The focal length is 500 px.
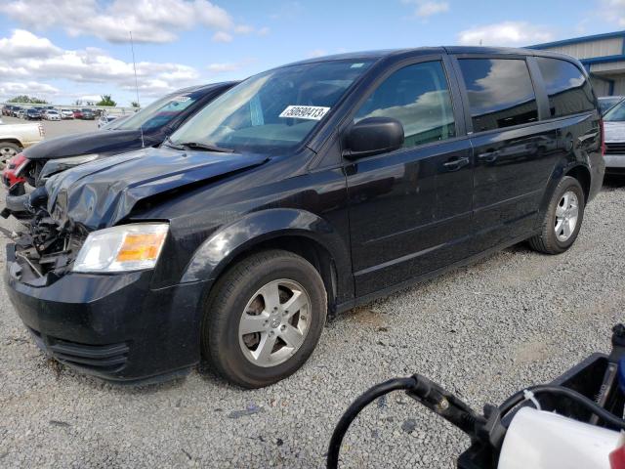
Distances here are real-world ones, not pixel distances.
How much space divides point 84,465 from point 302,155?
71.6 inches

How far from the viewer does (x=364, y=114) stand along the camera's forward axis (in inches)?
119

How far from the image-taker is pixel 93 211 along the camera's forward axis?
2.51 m

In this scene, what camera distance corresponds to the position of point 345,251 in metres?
2.91

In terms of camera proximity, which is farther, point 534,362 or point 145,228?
point 534,362

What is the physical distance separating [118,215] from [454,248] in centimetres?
228

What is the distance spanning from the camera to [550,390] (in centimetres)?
128

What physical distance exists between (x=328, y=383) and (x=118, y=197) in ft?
4.80

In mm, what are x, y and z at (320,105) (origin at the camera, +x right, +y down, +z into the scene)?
(50, -783, 3047)

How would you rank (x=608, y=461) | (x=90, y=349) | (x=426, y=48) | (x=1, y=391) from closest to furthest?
(x=608, y=461)
(x=90, y=349)
(x=1, y=391)
(x=426, y=48)

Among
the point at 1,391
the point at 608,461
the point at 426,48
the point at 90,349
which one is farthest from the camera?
the point at 426,48

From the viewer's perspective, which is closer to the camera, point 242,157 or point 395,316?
point 242,157

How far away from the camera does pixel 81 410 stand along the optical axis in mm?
2580

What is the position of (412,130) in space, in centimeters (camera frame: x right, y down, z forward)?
(65, -67, 325)

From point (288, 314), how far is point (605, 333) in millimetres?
2058

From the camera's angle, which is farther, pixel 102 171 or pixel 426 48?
pixel 426 48

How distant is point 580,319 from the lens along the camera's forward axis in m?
3.40

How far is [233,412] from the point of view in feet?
8.32

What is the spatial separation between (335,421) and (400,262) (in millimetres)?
1180

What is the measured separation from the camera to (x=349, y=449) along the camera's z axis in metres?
2.23

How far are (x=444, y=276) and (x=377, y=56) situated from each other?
194cm

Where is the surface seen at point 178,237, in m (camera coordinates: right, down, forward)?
(-0.62, 0.02, 2.32)

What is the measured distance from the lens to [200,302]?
2.39 m
